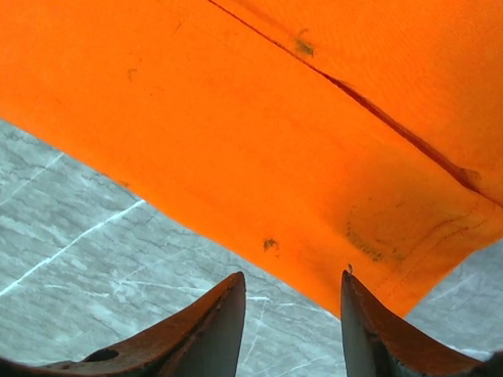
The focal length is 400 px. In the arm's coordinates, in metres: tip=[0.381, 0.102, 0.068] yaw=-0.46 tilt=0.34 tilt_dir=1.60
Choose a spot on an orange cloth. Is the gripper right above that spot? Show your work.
Orange cloth: pixel (323, 130)
Going straight down, the gripper lands at: (312, 216)
Offset right in the image ≈ 0.005 m
Offset up in the image ≈ 0.042 m
Image right, in the arm's axes = (cos(yaw), sin(yaw)) = (cos(-0.46), sin(-0.46)) = (0.896, -0.444)
Image up, in the arm's axes = (-sin(yaw), cos(yaw)) = (0.444, 0.896)
Move = offset right × image right + offset up × image up = 0.005 × (0.896, -0.444) + 0.042 × (0.444, 0.896) = (0.023, 0.035) m
New position = tip + move = (0.381, 0.102) + (0.023, 0.035) = (0.404, 0.137) m
Length of the move = √(0.023² + 0.035²) = 0.042 m
Lined up (within 0.02 m)? 0.042 ≥ 0.02, so no
